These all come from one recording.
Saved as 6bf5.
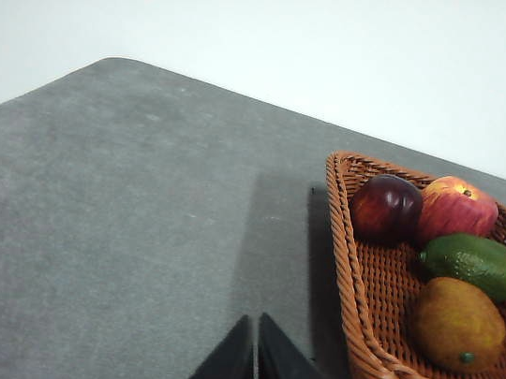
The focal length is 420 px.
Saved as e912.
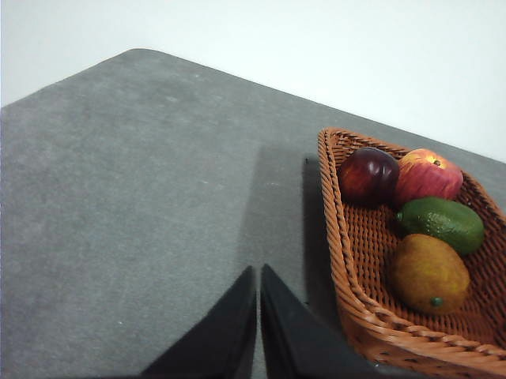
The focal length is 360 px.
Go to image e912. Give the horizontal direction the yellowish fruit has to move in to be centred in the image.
left

